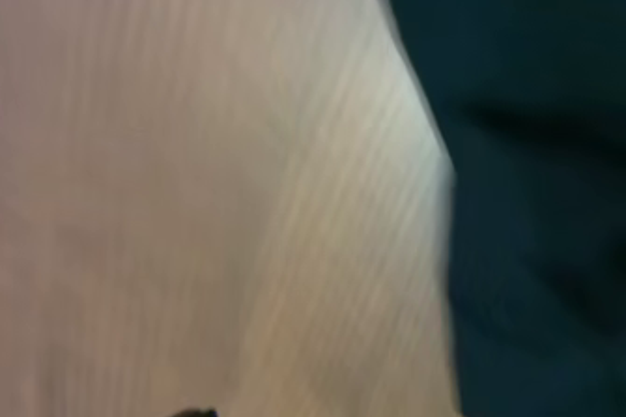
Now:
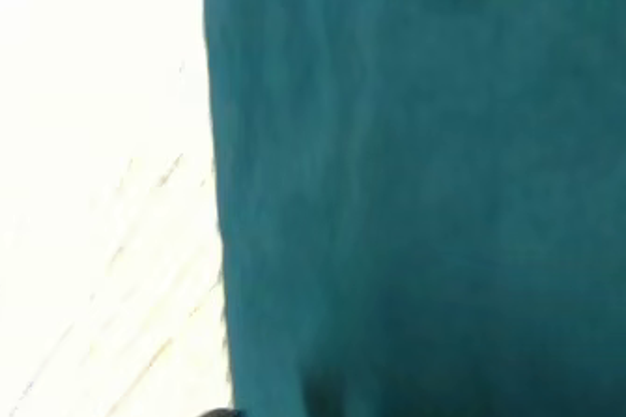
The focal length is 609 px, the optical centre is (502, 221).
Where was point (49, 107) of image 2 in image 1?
[249, 101]
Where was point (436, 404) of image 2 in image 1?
[497, 142]
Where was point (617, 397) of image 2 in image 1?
[563, 102]
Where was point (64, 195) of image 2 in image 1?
[271, 143]
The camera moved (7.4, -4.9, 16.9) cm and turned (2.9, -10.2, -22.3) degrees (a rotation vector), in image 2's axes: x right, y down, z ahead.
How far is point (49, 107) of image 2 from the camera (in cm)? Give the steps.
Match in image 1: (249, 101)
Lens distortion: too large to triangulate
Estimated depth: about 15.6 cm
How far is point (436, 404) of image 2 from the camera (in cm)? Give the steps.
Match in image 1: (497, 142)
Lens distortion: small
Corrected for the turn = (497, 142) rotated by (-2.9, 10.2, 22.3) degrees = (628, 196)
Parallax in y = 196 - 404 = -208 px
Pixels from centre = 196 - 221 = -25 px
Depth = (focal length * move down - pixels from centre * move ahead) / parallax = (609 * (-4.9) - (-25) * 16.9) / (-208) = (-2984.1 - (-422.5)) / (-208) = -2561.6 / (-208) = 12.3 cm
